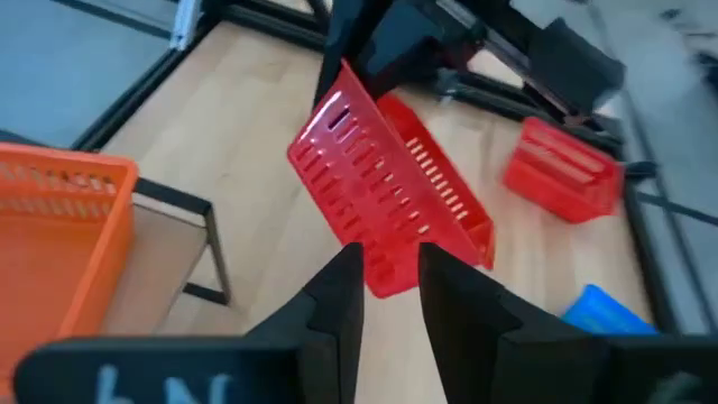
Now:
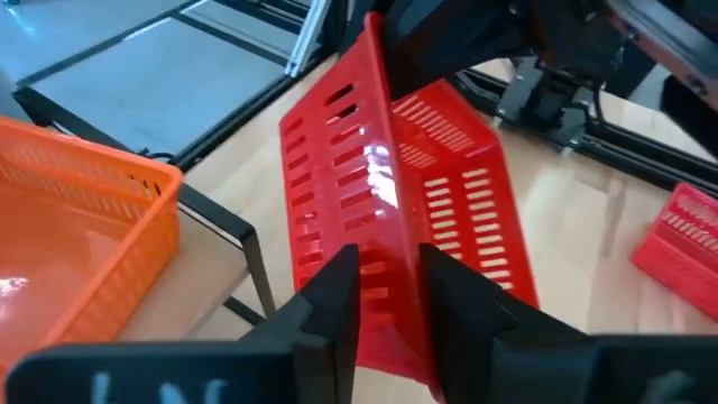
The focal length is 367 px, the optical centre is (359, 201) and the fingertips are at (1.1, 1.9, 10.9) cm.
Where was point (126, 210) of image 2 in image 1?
[79, 209]
